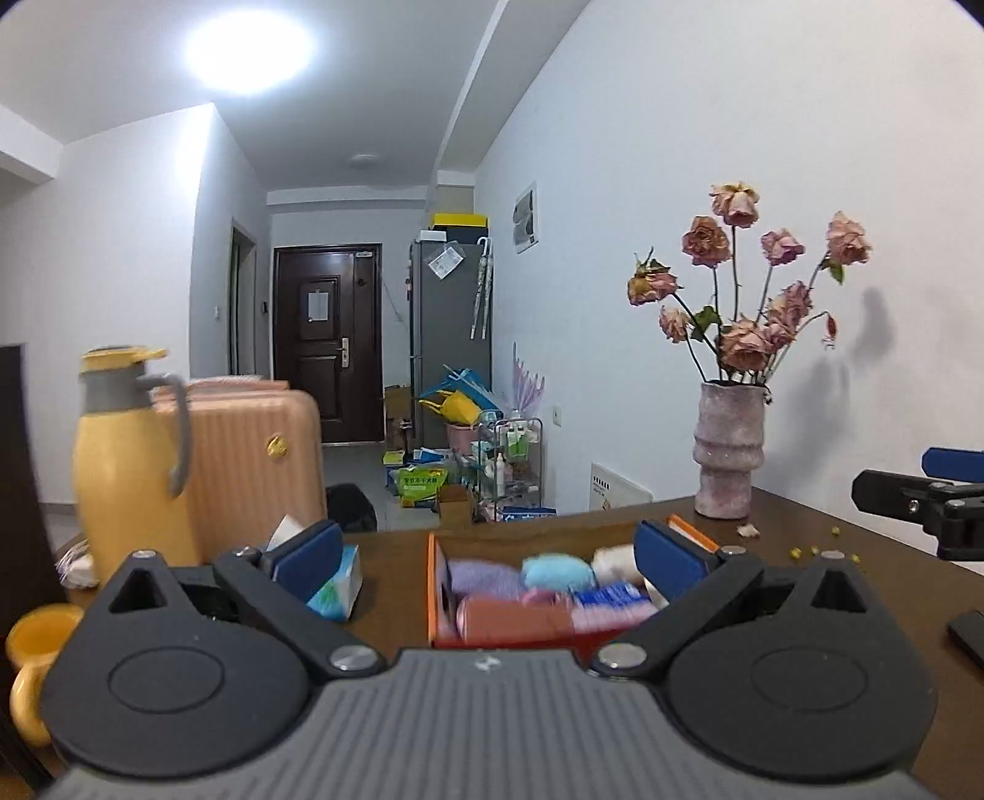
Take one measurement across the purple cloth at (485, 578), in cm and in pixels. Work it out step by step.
Real size ≈ 8.2 cm
Edges: (451, 576), (522, 582)
Size in pixels = √((522 − 451)² + (582 − 576)²) = 71 px
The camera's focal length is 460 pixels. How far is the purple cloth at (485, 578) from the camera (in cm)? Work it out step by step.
Distance from the camera = focal length × real size ÷ size in pixels = 460 × 8.2 ÷ 71 = 53.1 cm
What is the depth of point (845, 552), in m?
0.530
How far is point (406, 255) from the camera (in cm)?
463.2
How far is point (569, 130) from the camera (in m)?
1.747
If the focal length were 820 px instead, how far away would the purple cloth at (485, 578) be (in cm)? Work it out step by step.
Distance from the camera = focal length × real size ÷ size in pixels = 820 × 8.2 ÷ 71 = 94.7 cm
